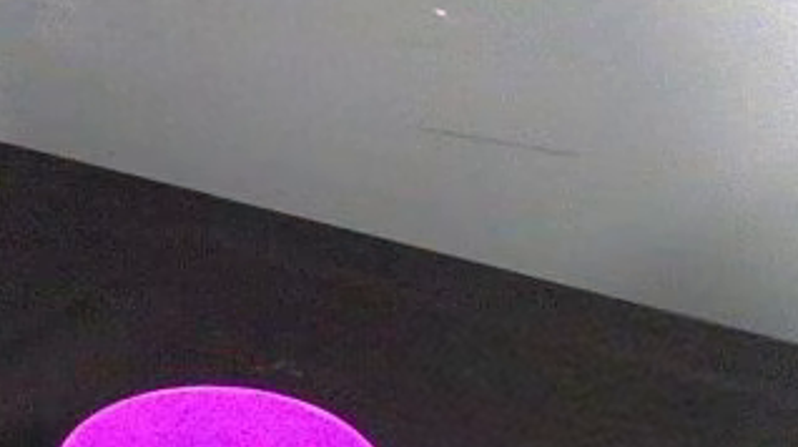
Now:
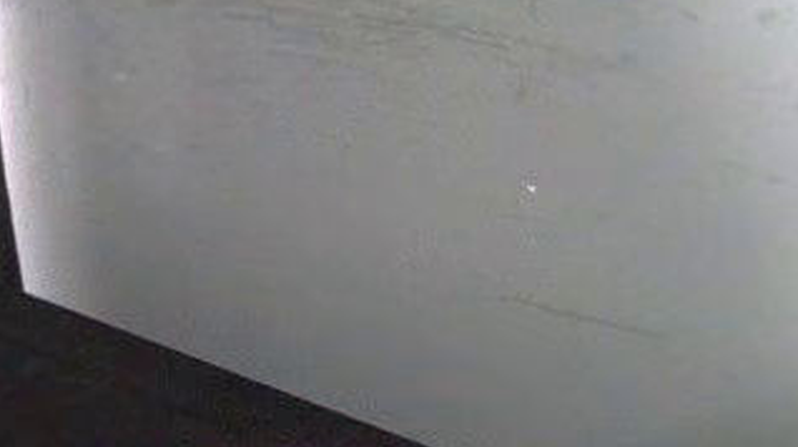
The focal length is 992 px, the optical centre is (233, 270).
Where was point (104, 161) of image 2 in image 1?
[7, 23]
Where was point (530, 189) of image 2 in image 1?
[440, 14]
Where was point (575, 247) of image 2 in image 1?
[485, 71]
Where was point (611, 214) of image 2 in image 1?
[519, 34]
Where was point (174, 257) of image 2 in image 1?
[84, 118]
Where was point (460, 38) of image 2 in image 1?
out of view
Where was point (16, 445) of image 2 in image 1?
out of view
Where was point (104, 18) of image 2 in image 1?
out of view
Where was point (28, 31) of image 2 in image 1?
out of view
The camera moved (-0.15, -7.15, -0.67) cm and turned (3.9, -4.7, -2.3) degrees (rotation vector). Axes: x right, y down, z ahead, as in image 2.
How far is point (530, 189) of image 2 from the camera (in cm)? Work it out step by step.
In image 1: (440, 14)
Lens distortion: small
With the camera's turn undone = (440, 14) rotated by (-3.9, 4.7, 2.3) degrees = (532, 90)
Disparity in y = 90 - 189 = -99 px
Pixels from centre = 90 - 270 = -180 px
Depth = (focal length × move down - pixels from centre × move ahead) / disparity = (992 × (-7.15) - (-180) × (-0.67)) / (-99) = (-7092.8 - 120.6) / (-99) = -7213.4 / (-99) = 72.9 cm
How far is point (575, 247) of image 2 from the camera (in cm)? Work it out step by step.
In image 1: (485, 71)
Lens distortion: small
With the camera's turn undone = (485, 71) rotated by (-3.9, 4.7, 2.3) degrees = (577, 148)
Disparity in y = 148 - 247 = -99 px
Pixels from centre = 148 - 270 = -122 px
Depth = (focal length × move down - pixels from centre × move ahead) / disparity = (992 × (-7.15) - (-122) × (-0.67)) / (-99) = (-7092.8 - 81.74) / (-99) = -7174.54 / (-99) = 72.5 cm
